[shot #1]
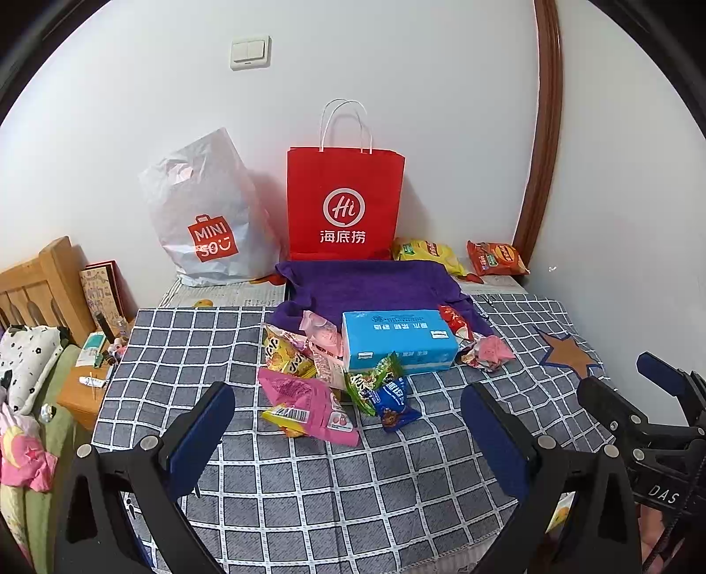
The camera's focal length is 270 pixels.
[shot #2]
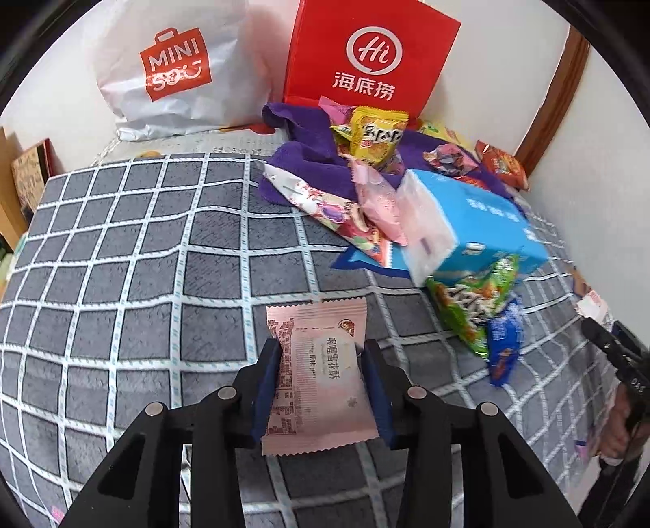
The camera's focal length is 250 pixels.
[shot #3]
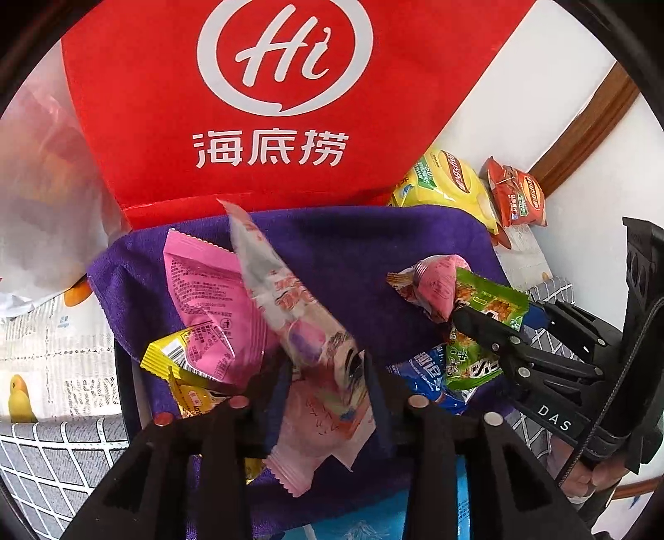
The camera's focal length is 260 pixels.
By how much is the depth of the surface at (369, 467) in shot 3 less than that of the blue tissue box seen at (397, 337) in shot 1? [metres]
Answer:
0.212 metres
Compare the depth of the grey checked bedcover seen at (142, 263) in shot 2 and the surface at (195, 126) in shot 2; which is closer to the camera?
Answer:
the grey checked bedcover seen at (142, 263) in shot 2
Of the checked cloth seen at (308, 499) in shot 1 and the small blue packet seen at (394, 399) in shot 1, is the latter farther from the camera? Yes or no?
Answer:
yes
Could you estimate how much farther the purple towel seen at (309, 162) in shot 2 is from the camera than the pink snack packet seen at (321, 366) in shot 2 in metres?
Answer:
0.080 metres
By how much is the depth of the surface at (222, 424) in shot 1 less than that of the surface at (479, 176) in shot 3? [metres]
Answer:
0.284 metres
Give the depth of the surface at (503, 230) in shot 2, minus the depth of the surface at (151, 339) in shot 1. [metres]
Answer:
-0.215 metres
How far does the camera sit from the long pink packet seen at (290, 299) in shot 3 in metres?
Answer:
0.104 metres
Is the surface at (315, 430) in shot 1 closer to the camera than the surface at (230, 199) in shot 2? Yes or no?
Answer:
no
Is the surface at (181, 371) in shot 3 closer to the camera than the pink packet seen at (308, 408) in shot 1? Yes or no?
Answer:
yes
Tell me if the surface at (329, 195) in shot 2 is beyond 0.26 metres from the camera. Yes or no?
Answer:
no
